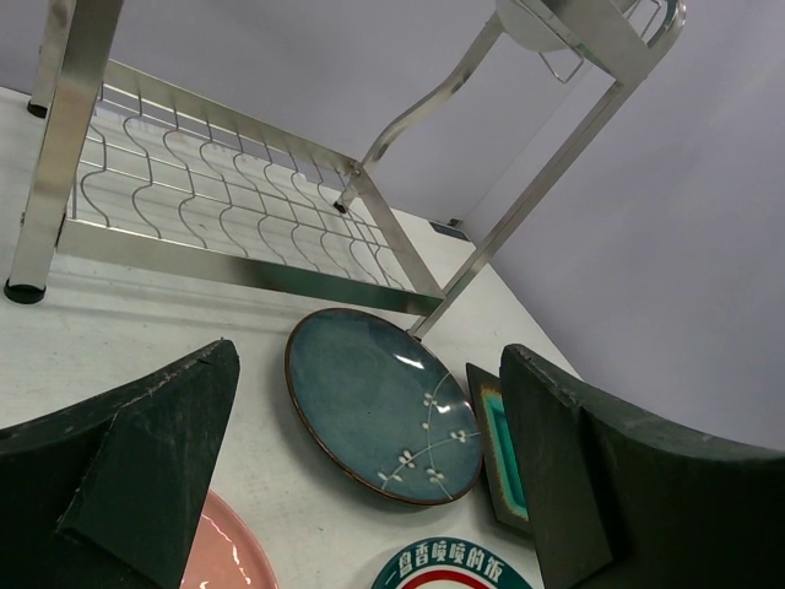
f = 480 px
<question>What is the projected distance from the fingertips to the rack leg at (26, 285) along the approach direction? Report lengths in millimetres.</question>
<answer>132</answer>
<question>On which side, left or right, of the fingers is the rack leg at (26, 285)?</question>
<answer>left</answer>
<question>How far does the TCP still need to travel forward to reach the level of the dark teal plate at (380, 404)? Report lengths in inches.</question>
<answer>5.1</answer>
